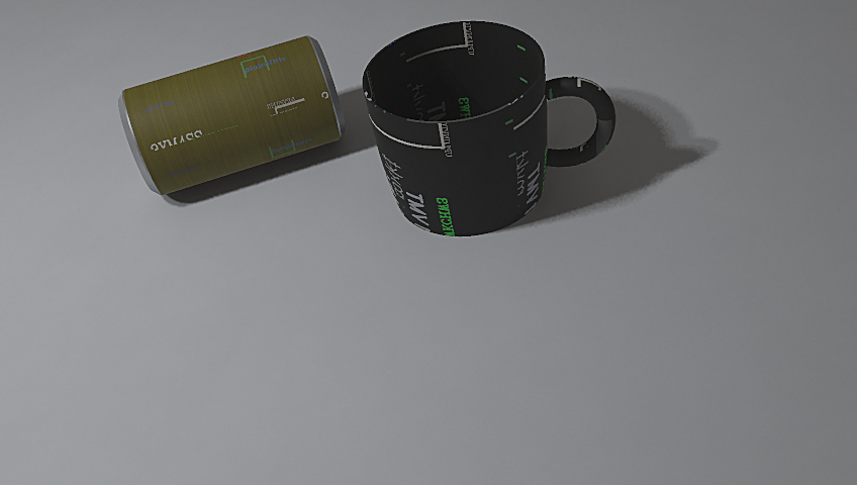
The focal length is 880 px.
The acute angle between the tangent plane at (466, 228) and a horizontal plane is 82 deg.
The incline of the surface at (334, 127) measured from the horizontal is 74 deg.
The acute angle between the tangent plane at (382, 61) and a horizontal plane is 90 deg.
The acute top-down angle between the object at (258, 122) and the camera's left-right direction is 18 deg.
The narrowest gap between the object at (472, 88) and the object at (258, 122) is 3.7 centimeters.
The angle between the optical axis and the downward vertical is 47 deg.
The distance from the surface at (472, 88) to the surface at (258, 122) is 12.6 centimeters.
